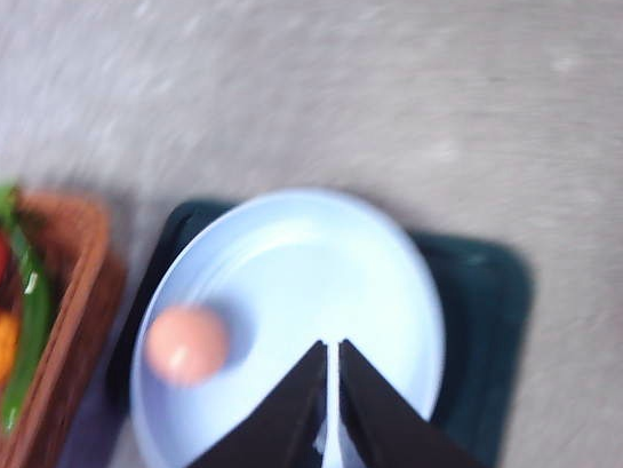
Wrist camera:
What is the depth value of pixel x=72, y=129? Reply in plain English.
Its depth is about 0.514 meters.
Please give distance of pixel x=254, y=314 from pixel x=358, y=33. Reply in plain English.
Around 0.225 meters, point to point.
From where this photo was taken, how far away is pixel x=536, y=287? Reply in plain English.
About 0.278 meters.
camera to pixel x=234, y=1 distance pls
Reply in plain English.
That's 0.471 meters.
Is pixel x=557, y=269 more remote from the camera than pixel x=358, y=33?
No
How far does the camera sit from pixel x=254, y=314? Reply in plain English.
It's roughly 0.343 meters from the lens.
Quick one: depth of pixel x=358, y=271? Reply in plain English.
Around 0.315 meters.
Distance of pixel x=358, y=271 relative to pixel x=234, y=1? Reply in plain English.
Just about 0.297 meters.
